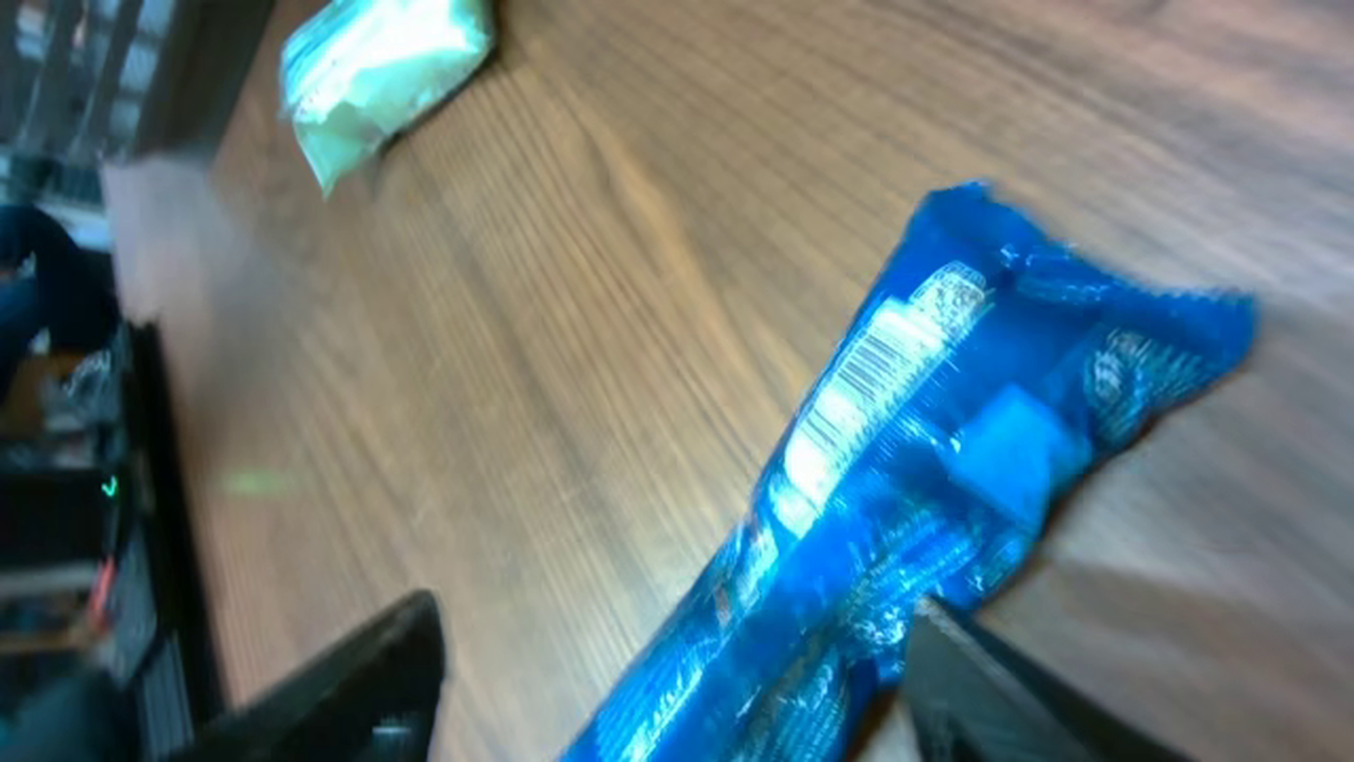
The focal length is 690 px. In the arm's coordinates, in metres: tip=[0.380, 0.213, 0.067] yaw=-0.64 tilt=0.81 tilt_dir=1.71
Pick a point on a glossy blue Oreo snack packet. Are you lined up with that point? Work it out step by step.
Glossy blue Oreo snack packet: at (1012, 358)
Going straight down, the gripper lands at: (804, 585)
Error right in the image ≈ 0.036 m
Error up in the image ≈ 0.040 m
Image right, in the arm's axes = (cos(yaw), sin(yaw)) = (cos(-0.64), sin(-0.64)) = (0.802, -0.597)
Image up, in the arm's axes = (-sin(yaw), cos(yaw)) = (0.597, 0.802)
Move = error right × image right + error up × image up = 0.036 × (0.802, -0.597) + 0.040 × (0.597, 0.802) = (0.053, 0.011) m
Target = tip + move = (0.380, 0.213) + (0.053, 0.011) = (0.433, 0.224) m
Distance to move = √(0.053² + 0.011²) = 0.054 m
Lined up (within 0.02 m)? 0.054 ≥ 0.02, so no
